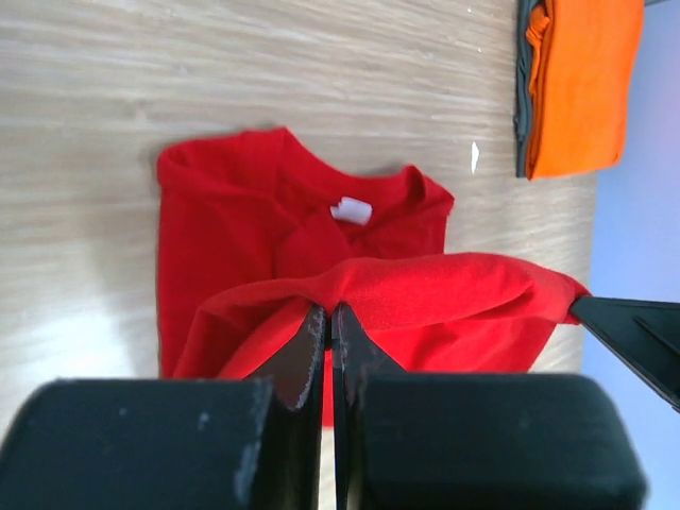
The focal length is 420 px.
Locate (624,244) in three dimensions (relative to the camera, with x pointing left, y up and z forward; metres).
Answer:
(-0.416, 0.018, 0.607)

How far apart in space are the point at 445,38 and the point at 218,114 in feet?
0.757

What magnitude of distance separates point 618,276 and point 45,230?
27.52 inches

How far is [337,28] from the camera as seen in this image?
0.992 ft

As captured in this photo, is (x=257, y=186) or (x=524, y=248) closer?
(x=257, y=186)

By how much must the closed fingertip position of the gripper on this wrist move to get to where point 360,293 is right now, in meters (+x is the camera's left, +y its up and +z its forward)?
(-0.011, 0.005, 0.007)

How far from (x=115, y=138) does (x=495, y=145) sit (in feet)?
1.185

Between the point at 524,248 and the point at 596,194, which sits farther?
the point at 596,194

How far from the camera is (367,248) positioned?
335 mm

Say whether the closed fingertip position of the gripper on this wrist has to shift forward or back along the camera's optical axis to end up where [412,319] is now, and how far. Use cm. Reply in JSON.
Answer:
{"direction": "forward", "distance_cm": 2.3}

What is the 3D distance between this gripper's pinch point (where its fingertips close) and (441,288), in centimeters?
5.4

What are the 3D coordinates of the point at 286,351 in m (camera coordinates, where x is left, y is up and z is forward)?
(0.013, -0.022, 0.097)

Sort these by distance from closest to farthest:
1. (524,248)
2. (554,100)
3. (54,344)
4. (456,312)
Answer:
1. (456,312)
2. (54,344)
3. (554,100)
4. (524,248)

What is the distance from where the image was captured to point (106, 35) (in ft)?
0.715

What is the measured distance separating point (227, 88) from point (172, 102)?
0.119 ft

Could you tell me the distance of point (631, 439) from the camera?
64.5 centimetres

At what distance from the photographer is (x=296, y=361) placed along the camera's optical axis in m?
0.090

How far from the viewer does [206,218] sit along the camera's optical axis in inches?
10.03

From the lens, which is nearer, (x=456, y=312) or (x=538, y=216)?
(x=456, y=312)

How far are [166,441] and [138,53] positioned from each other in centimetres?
25.4

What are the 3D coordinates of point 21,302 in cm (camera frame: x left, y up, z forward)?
(16.3, -2.3, 21.1)

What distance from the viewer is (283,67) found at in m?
0.281

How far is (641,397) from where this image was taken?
0.622 metres

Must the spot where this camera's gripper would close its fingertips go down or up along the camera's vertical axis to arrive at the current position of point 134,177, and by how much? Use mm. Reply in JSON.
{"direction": "up", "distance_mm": 63}

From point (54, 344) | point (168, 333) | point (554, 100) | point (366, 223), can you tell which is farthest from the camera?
point (554, 100)

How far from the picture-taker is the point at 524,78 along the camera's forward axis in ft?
1.440

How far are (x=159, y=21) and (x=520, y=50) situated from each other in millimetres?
365
